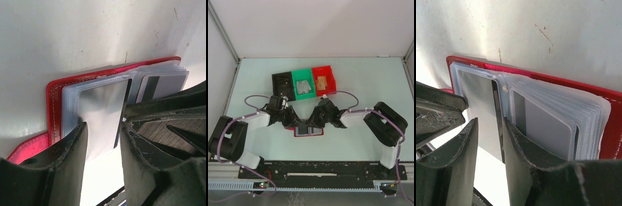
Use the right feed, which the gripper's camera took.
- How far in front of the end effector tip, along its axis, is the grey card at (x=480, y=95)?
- 24 mm
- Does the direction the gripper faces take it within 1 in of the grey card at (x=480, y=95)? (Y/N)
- Y
